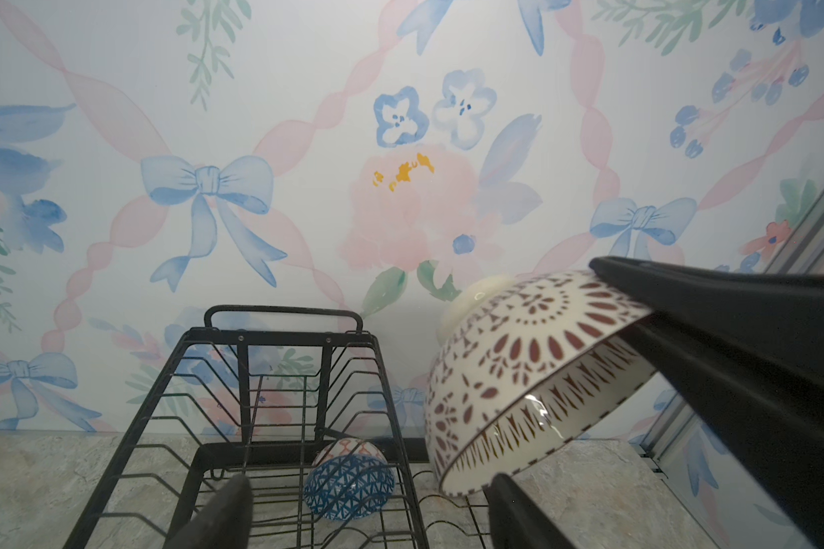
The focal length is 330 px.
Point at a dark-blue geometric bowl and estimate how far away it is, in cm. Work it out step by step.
Position in the image: (349, 488)
Edge pixels: (305, 502), (386, 461)
Size in pixels = sqrt((386 - 305)^2 + (502 - 461)^2) = 91 px
True size ≈ 11.1 cm
Depth = focal length * true size / size in pixels = 330 * 11.1 / 91 = 40.3 cm
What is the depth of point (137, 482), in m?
0.462
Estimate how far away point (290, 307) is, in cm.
45.7
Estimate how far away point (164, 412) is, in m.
0.528
